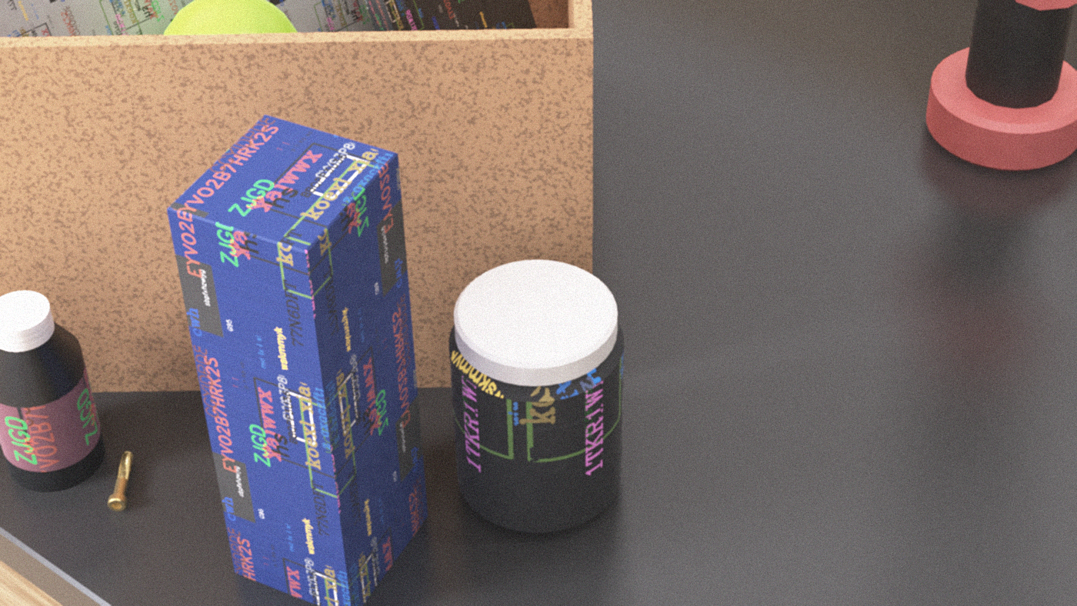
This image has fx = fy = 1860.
Prompt: At what distance from the camera does the jar at x=537, y=395 appear?
A. 2.686 m
B. 1.516 m
C. 4.759 m
D. 0.855 m
Response: D

Prompt: At what distance from the camera does the box at x=305, y=357 appear?
A. 0.440 m
B. 0.250 m
C. 0.142 m
D. 0.775 m
Response: D

Prompt: At what distance from the camera does the bolt at x=121, y=484 appear?
A. 0.941 m
B. 0.441 m
Response: A

Prompt: At what distance from the camera does the bottle at x=45, y=399 appear?
A. 0.465 m
B. 0.908 m
Response: B

Prompt: At what distance from the camera does the surface at x=443, y=14 appear?
A. 1.017 m
B. 2.125 m
Response: A

Prompt: At what distance from the camera does the surface at x=300, y=153 appear?
A. 1.272 m
B. 0.783 m
Response: B

Prompt: Determine whether the surface at x=95, y=437 is positioned farther from the camera than the surface at x=195, y=192.
A. No
B. Yes
Response: B

